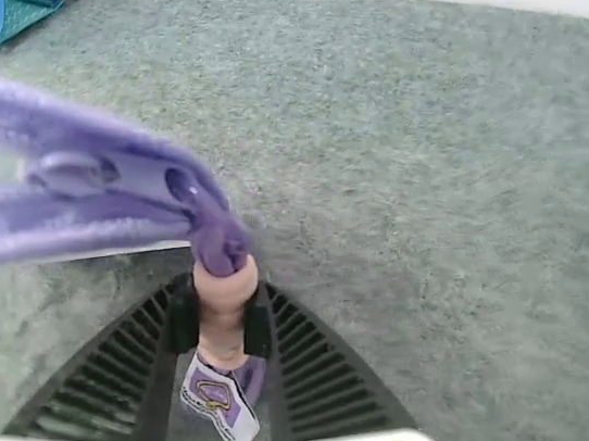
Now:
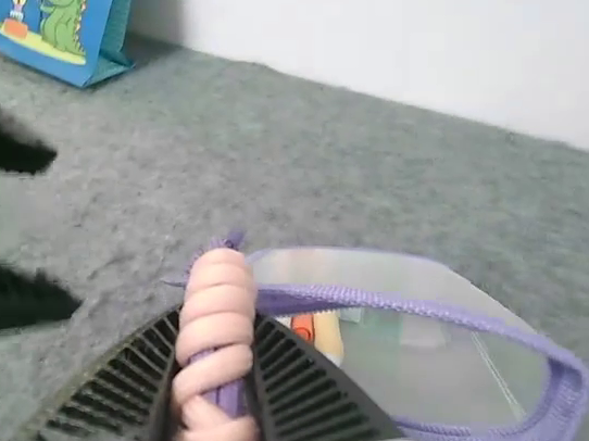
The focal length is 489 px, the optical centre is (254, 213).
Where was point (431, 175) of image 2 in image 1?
[479, 102]
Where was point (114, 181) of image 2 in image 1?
hidden
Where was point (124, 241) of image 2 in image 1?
[61, 269]
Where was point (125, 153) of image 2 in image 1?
hidden
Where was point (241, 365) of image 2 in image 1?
moved
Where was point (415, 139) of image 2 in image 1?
[447, 50]
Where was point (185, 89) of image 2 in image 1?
[128, 27]
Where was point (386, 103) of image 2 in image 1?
[398, 4]
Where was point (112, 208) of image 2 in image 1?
hidden
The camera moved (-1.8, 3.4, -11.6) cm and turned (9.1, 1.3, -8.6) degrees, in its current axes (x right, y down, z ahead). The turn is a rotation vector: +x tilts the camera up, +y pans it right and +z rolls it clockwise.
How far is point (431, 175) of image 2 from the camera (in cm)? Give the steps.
Same point in image 1: (479, 102)
Lens distortion: small
Without the rotation = (479, 102) rotated by (-9.1, -1.3, 8.6) degrees = (470, 215)
Shift in y = 215 − 175 = 40 px
Pixels from centre = 215 − 213 = 2 px
Depth = (focal length × move down − pixels from centre × move ahead) / shift = (489 × 3.4 − 2 × (-11.6)) / 40 = (1662.6 − (-23.2)) / 40 = 1685.8 / 40 = 42.1 cm
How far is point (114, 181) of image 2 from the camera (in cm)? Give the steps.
Same point in image 1: hidden, so can't triangulate
Depth ≈ 42.6 cm
